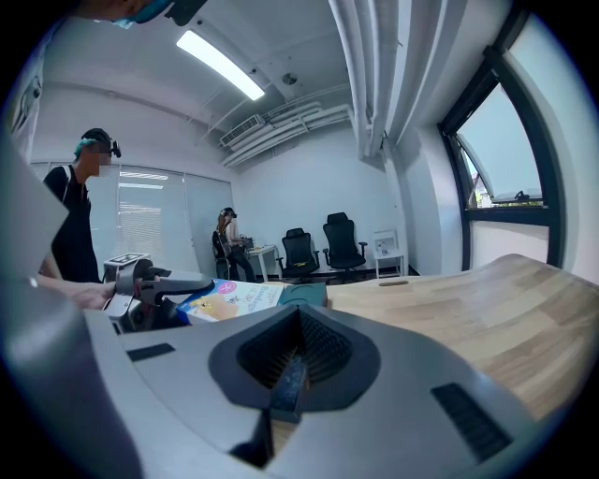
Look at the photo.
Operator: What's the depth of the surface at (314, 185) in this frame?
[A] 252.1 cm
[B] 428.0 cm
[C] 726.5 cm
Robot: [A]
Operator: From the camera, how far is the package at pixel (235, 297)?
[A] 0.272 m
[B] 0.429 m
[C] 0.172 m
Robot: [C]
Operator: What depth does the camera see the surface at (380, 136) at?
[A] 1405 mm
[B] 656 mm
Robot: [A]
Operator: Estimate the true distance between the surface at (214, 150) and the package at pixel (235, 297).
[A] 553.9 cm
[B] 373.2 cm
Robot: [B]
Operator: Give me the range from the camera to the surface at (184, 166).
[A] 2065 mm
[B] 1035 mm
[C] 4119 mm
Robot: [A]
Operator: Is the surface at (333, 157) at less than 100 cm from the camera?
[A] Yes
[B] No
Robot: [B]
